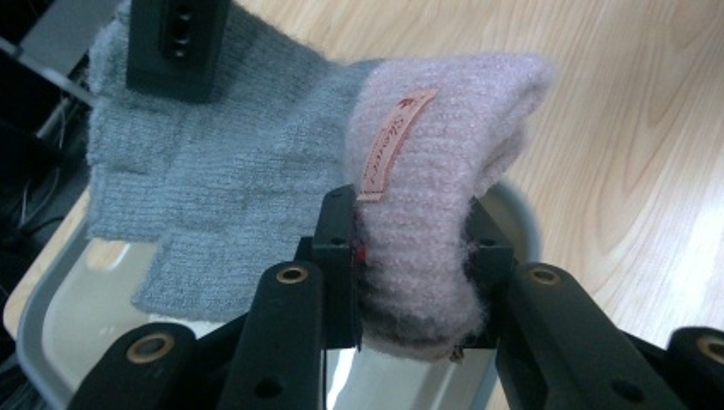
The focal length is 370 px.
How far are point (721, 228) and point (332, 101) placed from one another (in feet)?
0.72

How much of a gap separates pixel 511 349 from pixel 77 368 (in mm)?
268

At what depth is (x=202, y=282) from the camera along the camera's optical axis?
0.335 feet

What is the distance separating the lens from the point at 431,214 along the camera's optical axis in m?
0.08

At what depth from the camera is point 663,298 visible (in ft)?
0.64

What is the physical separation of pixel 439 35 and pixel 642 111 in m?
0.16

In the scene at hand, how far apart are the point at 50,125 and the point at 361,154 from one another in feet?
6.50

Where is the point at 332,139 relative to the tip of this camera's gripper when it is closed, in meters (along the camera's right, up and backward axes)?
(-0.019, 0.029, -0.005)

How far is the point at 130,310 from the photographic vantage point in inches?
11.15

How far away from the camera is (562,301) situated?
0.209ft

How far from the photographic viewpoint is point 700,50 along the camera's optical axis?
234 mm

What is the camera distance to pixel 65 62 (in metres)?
1.27

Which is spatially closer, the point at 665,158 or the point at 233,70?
the point at 233,70

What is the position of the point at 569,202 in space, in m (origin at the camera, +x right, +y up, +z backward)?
(0.128, 0.002, -0.228)

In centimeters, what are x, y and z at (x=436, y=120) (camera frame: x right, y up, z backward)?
(1.8, 2.0, -8.9)

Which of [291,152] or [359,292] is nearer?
[359,292]

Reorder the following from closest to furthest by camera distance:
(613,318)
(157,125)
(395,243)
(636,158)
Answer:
(395,243), (157,125), (613,318), (636,158)

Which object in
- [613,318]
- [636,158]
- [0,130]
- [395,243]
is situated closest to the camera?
[395,243]

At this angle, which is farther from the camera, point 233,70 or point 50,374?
point 50,374

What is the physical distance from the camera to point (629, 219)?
0.21m

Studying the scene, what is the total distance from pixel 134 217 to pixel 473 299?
109 mm

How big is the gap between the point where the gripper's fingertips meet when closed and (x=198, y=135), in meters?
0.08

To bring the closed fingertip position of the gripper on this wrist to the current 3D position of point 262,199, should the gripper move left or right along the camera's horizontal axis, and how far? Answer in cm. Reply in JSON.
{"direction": "left", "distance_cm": 4.0}

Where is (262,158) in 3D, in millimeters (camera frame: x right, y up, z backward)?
(-32, 15, -118)

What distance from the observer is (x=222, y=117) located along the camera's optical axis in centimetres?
13.1

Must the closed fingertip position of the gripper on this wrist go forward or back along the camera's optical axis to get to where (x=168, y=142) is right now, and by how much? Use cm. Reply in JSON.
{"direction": "forward", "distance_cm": 2.8}

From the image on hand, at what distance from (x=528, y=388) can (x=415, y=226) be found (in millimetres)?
36
